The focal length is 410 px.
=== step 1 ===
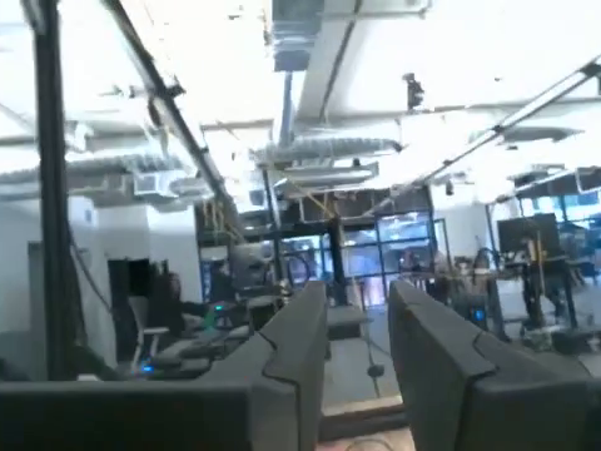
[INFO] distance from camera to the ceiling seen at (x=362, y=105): 4.08 m
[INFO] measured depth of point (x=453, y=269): 4.69 m
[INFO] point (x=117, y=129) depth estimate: 3.89 m
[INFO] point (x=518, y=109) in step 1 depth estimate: 4.21 m
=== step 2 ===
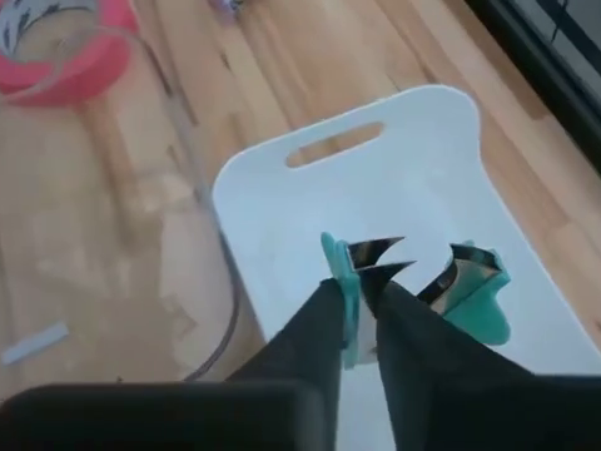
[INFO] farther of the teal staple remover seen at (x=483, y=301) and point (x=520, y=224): point (x=520, y=224)
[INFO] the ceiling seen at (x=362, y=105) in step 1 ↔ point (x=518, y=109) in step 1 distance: 1.71 m
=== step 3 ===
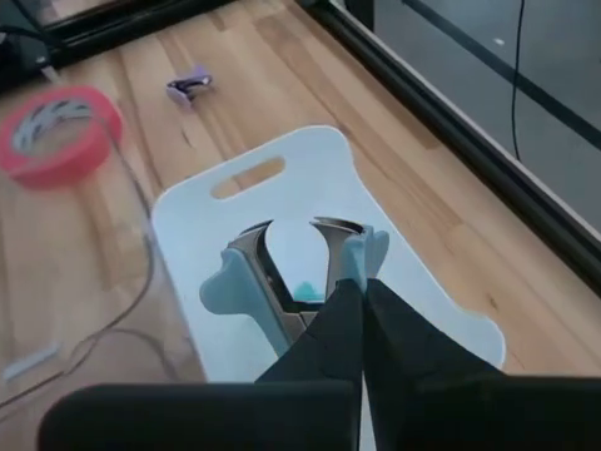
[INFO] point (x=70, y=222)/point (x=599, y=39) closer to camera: point (x=70, y=222)
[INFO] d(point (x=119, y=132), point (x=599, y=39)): 2.16 m
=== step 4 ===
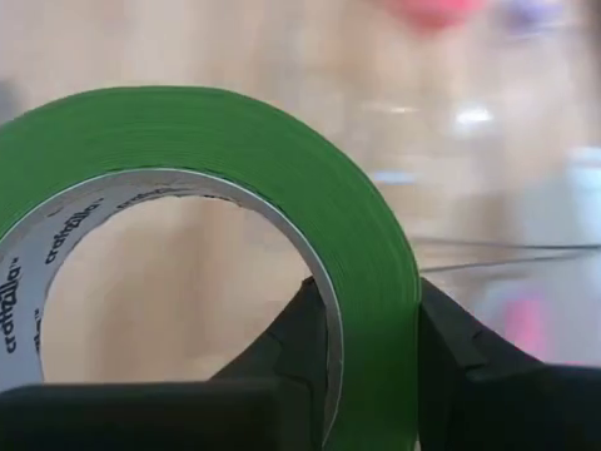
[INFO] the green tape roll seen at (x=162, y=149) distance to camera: 0.09 m
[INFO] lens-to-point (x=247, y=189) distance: 0.09 m
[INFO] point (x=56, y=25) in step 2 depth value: 0.34 m
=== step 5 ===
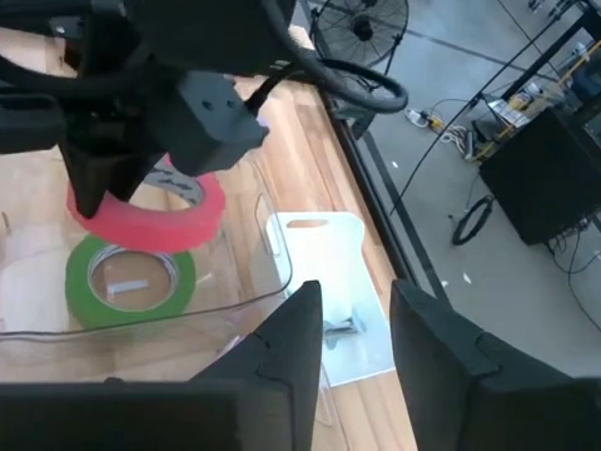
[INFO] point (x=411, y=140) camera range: 2.61 m
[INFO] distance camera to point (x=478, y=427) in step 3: 0.04 m
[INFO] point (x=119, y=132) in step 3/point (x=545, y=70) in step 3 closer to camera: point (x=119, y=132) in step 3
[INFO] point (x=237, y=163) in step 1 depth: 4.73 m
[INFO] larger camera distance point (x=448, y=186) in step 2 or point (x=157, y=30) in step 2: point (x=157, y=30) in step 2
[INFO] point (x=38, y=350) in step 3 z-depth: 0.31 m
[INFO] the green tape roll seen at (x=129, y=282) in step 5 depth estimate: 0.43 m
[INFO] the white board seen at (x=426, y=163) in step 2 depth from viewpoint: 0.25 m
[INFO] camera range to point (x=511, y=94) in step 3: 1.64 m
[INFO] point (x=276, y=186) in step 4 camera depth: 0.09 m
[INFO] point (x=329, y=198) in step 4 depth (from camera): 0.09 m
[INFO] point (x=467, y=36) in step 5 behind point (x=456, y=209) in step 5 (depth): 1.58 m
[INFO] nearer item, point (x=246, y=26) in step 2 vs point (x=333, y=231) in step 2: point (x=333, y=231) in step 2
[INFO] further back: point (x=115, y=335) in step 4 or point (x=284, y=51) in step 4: point (x=284, y=51) in step 4
